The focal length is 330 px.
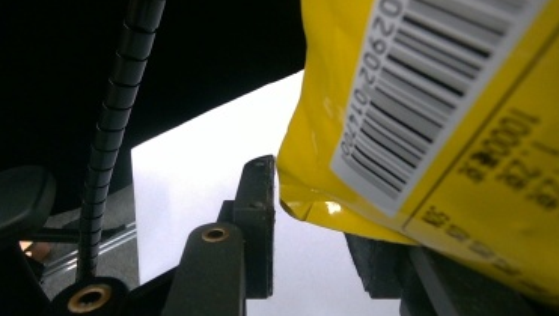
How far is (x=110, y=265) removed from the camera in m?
1.17

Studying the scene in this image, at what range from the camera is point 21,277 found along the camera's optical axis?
212mm

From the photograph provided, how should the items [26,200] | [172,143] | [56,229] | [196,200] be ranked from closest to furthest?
[26,200] → [196,200] → [172,143] → [56,229]

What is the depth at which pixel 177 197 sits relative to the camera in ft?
1.00

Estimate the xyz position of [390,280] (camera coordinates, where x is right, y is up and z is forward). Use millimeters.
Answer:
(28, -31, 80)

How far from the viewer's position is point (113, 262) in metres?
1.17

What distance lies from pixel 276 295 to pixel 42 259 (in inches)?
54.36

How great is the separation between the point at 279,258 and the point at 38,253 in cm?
136.8

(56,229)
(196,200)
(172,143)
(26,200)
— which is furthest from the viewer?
(56,229)

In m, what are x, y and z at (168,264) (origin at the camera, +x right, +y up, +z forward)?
(-0.087, -0.083, 0.255)

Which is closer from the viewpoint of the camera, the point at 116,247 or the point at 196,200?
the point at 196,200

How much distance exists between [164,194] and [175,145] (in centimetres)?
7.3

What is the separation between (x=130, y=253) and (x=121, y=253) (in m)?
0.04

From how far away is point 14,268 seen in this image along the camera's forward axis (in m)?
0.21

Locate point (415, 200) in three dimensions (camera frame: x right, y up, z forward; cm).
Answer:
(2.4, -0.8, 5.8)

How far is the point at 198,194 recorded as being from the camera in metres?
0.30

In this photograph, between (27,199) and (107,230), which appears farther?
(107,230)

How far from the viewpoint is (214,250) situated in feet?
0.22

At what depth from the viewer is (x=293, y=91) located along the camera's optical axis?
0.37 meters

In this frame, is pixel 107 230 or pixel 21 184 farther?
pixel 107 230

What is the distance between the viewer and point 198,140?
36.0 cm

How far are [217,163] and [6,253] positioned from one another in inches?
6.75

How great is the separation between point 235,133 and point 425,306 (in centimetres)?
29.5
